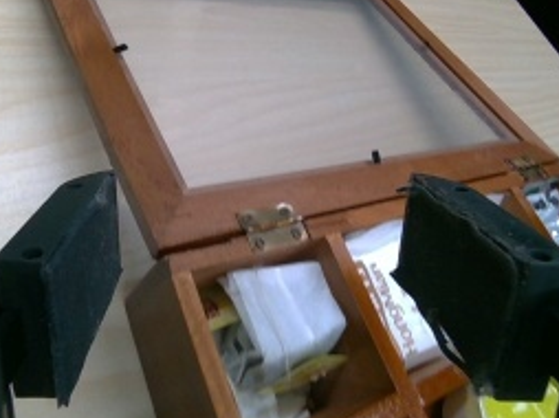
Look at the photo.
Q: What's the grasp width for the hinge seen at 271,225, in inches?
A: 0.6
